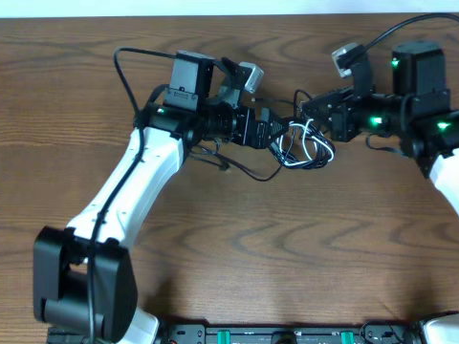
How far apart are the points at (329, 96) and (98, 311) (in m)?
0.436
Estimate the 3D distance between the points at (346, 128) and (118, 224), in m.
0.349
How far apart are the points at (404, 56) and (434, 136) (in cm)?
11.3
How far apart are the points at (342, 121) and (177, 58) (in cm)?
24.9
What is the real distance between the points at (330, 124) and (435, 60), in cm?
19.0
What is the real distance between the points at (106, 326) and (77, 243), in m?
0.089
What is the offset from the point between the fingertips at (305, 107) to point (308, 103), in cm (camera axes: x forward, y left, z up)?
-1.2, -0.3, 0.4
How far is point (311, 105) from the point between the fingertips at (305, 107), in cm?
1.7
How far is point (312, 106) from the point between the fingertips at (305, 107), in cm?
1.8
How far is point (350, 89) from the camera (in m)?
0.659
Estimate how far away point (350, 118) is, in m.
0.635
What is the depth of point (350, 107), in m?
0.629
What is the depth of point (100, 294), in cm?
43.0
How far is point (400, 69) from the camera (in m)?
0.562
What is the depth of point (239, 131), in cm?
70.1
